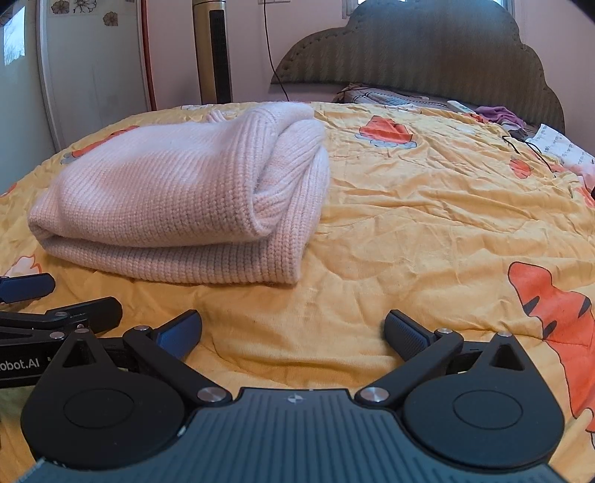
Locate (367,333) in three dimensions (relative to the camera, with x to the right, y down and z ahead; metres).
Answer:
(0.040, 0.046, 0.142)

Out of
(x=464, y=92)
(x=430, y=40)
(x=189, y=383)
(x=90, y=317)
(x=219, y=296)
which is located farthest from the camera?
(x=464, y=92)

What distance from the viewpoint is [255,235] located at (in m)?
0.14

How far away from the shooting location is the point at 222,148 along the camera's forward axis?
15.8 centimetres

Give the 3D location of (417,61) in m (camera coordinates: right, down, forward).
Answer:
(0.676, -1.029, 1.150)

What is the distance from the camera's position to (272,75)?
1290mm

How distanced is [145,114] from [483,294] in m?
0.94

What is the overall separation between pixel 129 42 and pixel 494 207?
1737mm

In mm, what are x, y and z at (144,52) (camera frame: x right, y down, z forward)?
(-877, -1160, 1138)

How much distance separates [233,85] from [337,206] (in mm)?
1456

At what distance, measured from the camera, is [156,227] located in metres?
0.14

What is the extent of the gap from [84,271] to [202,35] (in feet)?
3.49

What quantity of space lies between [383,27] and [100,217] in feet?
5.19

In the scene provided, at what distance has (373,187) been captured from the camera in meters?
0.27

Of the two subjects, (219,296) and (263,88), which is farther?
(263,88)

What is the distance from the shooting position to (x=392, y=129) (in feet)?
1.50

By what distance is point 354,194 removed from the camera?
0.857ft

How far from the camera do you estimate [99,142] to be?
0.48 metres

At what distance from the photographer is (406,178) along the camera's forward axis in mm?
277

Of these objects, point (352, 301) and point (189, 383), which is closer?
point (189, 383)

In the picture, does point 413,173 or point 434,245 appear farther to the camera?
point 413,173

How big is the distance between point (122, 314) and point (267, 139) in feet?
0.46

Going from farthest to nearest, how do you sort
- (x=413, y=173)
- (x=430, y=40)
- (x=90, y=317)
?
1. (x=430, y=40)
2. (x=413, y=173)
3. (x=90, y=317)
